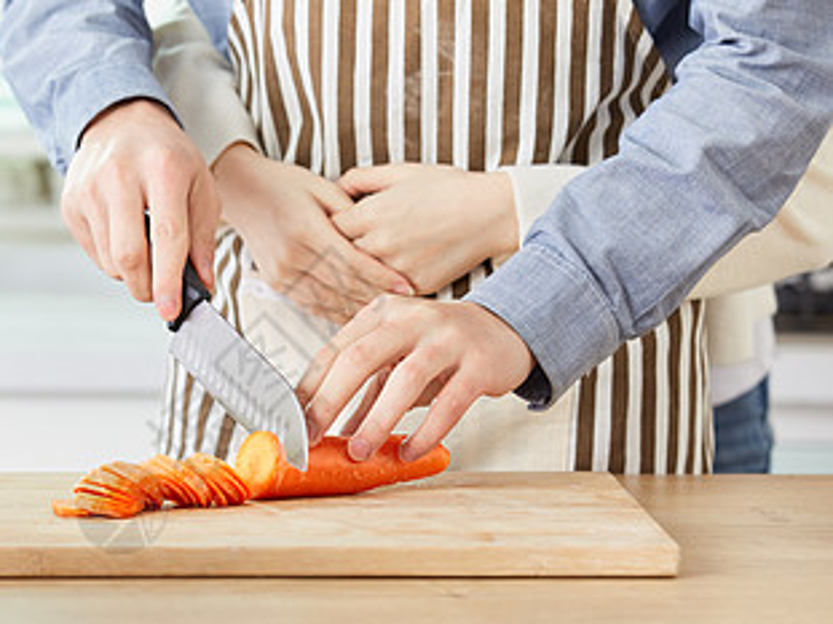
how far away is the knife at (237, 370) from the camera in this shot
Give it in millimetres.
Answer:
1318 mm.
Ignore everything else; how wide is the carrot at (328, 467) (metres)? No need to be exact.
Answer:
0.03 m.
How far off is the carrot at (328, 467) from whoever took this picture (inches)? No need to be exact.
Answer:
51 in.
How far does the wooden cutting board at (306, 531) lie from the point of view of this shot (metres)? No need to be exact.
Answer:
1.23 m.
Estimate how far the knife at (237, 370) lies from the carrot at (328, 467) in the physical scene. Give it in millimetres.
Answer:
72 mm.
